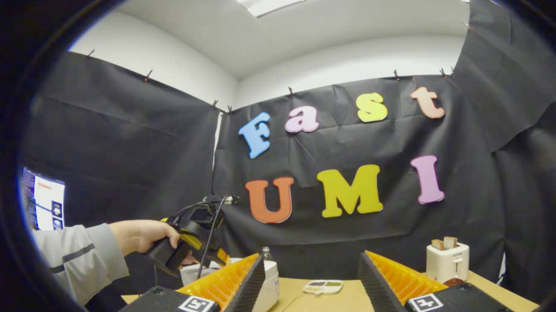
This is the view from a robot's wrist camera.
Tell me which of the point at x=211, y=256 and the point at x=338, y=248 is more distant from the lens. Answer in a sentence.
The point at x=338, y=248 is deeper.
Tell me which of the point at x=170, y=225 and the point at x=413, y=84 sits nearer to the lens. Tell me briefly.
Going with the point at x=170, y=225.
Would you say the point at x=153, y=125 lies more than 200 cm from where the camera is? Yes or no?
no
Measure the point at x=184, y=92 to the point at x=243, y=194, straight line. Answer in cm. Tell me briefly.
About 113.4 cm.
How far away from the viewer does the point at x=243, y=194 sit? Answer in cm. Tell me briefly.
125.4 cm or so.
